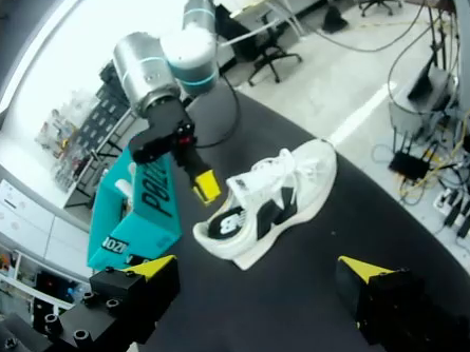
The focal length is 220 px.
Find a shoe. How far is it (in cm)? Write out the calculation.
Pixel: (284, 190)
Edges: (206, 249), (333, 149)
Size in pixels = sqrt((333 - 206)**2 + (249 - 149)**2) = 162 px
Physical size ~ 28.2 cm
Distance from the camera = focal length * physical size / size in pixels = 220 * 28.2 / 162 = 38.3 cm
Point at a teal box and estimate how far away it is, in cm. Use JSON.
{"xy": [146, 233], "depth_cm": 48.5}
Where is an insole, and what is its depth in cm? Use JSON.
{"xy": [228, 222], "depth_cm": 37.7}
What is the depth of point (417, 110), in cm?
80.5
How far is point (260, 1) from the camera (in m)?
2.102
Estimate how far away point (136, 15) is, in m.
2.067
